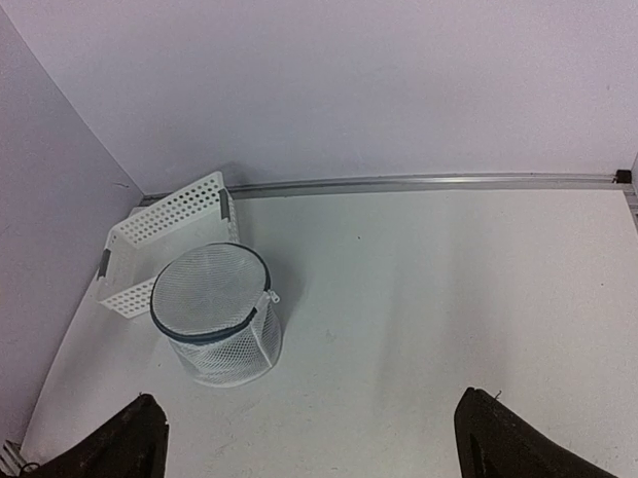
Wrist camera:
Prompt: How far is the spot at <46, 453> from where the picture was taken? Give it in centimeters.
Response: Depth: 47 centimeters.

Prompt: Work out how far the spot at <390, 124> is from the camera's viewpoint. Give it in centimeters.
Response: Depth: 56 centimeters.

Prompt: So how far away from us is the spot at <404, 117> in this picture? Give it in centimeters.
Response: 54 centimeters, roughly.

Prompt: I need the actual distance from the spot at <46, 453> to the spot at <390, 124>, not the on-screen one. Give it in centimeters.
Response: That's roughly 92 centimeters.

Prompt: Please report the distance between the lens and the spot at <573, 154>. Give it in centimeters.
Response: 49 centimeters.

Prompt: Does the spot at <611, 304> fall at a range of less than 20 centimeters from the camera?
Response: No

